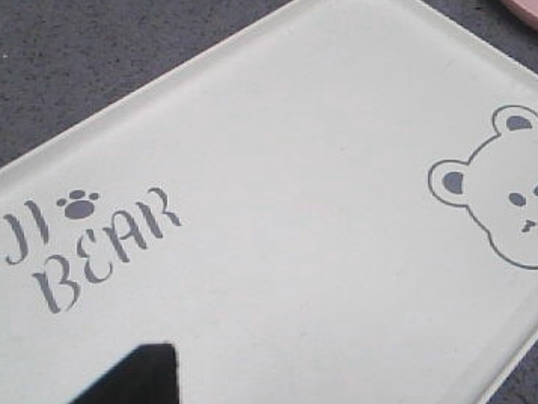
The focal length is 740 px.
How far do the arm's fingertips sit from the tray near (303, 208)?
A) 51 cm
B) 30 cm
C) 85 cm
D) 142 cm
Answer:
B)
